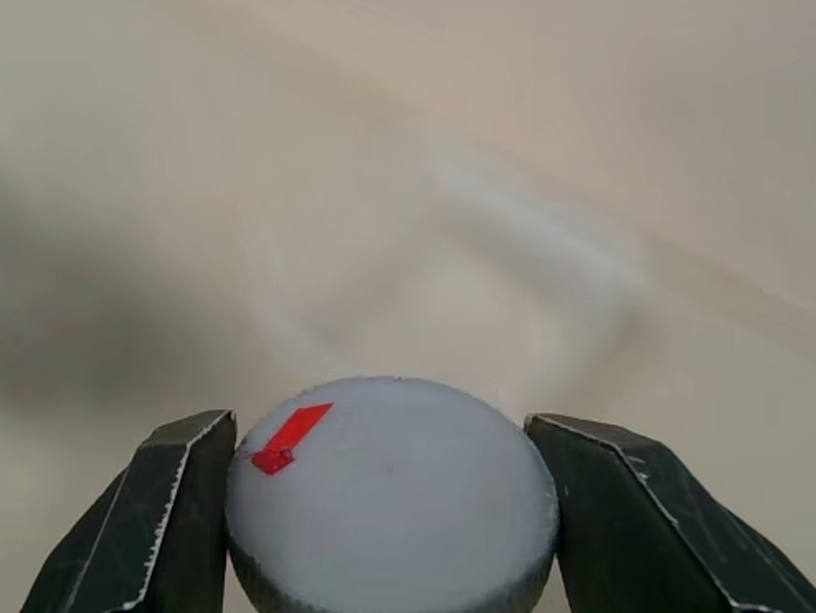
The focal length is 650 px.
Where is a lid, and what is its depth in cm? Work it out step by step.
Location: (390, 511)
Opposite edges: (227, 522), (557, 522)
Size in pixels = 557 − 227 = 330 px
Actual size ≈ 4.3 cm
Depth = focal length × actual size / size in pixels = 650 × 4.3 / 330 = 8.5 cm
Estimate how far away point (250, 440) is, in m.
0.096
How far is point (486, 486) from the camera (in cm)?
8.6
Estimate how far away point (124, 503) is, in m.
0.069
